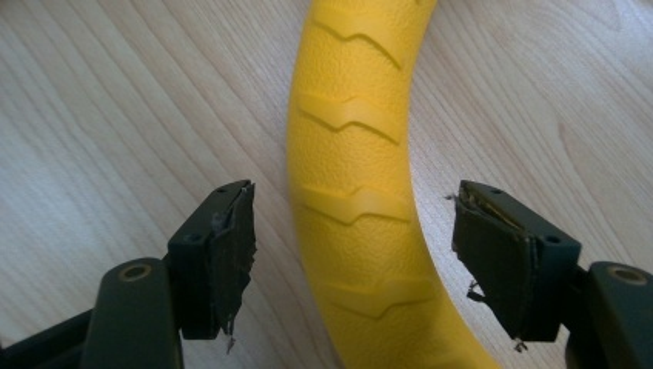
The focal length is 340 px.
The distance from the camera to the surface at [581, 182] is 6 inches.
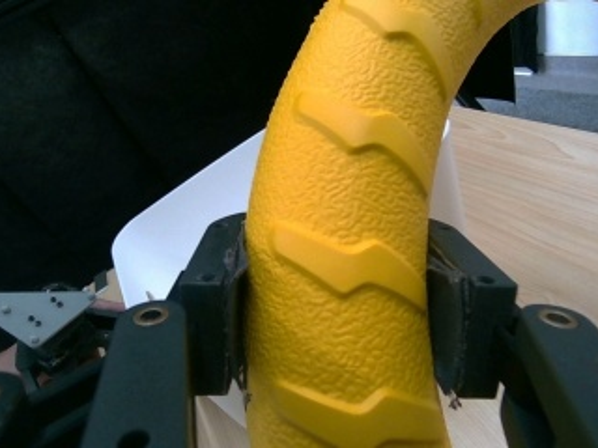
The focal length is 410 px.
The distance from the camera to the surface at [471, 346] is 3 inches.
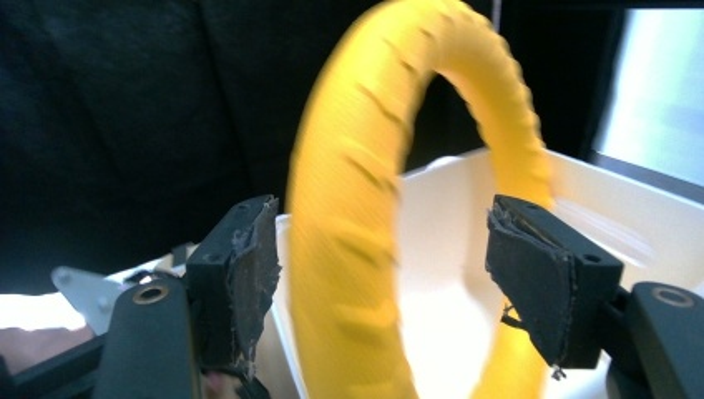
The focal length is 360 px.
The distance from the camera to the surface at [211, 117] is 46 inches.
